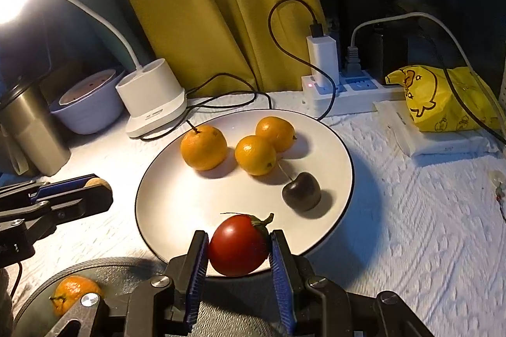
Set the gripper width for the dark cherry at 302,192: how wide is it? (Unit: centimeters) 2.7
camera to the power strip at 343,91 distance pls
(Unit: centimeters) 24.5
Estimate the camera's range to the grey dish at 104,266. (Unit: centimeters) 17.6
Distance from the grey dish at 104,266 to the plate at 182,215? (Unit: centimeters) 8.7
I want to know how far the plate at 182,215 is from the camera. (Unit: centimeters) 19.7
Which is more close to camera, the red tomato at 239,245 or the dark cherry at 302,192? red tomato
